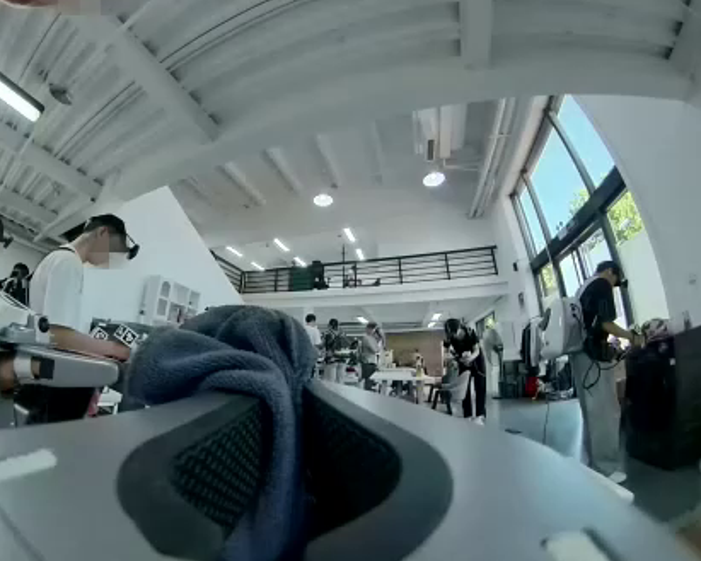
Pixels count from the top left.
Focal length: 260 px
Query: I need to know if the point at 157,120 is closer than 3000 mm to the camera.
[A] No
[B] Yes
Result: B
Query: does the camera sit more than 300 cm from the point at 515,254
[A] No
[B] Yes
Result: B
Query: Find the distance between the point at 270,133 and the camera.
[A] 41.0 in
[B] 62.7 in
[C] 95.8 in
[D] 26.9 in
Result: B
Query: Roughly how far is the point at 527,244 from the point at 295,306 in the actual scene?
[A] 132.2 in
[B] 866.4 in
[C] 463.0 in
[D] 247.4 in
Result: D
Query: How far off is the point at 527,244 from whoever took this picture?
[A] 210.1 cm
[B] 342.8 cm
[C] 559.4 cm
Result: C
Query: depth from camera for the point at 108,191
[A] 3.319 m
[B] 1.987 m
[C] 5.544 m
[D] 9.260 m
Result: B
